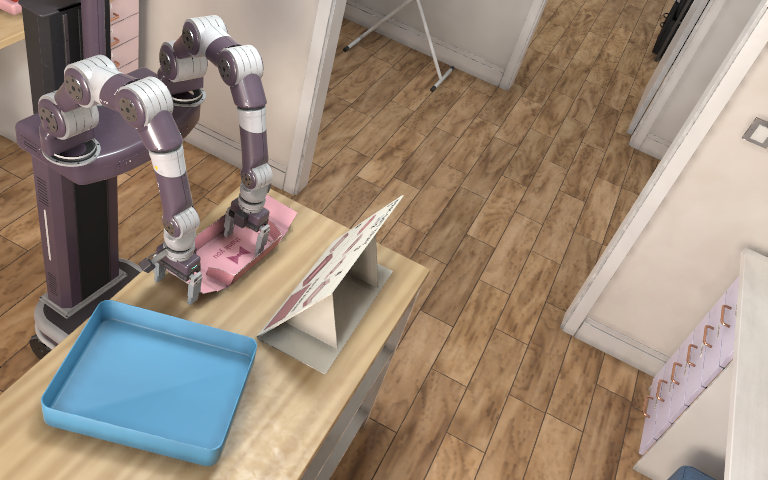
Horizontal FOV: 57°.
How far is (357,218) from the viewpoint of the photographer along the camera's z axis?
339.7cm

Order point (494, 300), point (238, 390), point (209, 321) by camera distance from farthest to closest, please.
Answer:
1. point (494, 300)
2. point (209, 321)
3. point (238, 390)

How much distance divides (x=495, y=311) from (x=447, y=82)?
76.33 inches

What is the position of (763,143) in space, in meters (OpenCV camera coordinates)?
(1.269, -0.323, 2.370)

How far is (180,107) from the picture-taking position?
192.1 centimetres

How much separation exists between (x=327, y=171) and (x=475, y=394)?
140.8 cm

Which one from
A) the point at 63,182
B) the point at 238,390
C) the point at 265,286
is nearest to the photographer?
the point at 238,390

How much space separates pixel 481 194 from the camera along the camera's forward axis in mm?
3777

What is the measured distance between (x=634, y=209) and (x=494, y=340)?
2.619ft

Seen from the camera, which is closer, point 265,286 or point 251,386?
point 251,386

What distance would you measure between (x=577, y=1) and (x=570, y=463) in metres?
4.64

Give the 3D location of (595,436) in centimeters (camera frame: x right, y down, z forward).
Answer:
(83.4, 77.4, 279.4)

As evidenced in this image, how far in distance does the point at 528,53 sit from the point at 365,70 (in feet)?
4.64

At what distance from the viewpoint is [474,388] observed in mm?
2823

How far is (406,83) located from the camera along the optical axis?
443.5cm

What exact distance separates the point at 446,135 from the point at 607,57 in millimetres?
2066

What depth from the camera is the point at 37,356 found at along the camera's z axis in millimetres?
2447

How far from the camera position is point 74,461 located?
4.606 feet

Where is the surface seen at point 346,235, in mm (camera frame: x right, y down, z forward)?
(-103, -12, 1950)

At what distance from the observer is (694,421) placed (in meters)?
2.47

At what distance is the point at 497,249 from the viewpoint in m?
3.48

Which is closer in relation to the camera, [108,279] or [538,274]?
[108,279]
